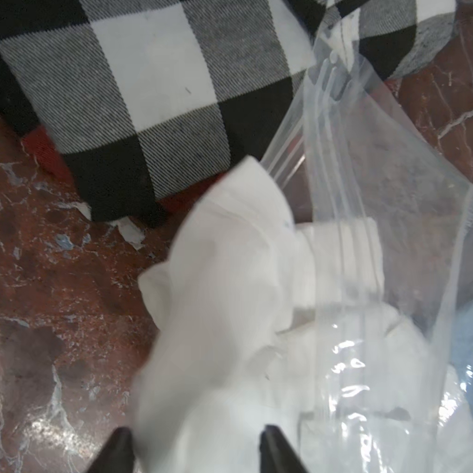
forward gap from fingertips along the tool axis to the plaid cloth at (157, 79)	8.7 centimeters
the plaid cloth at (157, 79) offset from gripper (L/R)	1.7 centimeters left
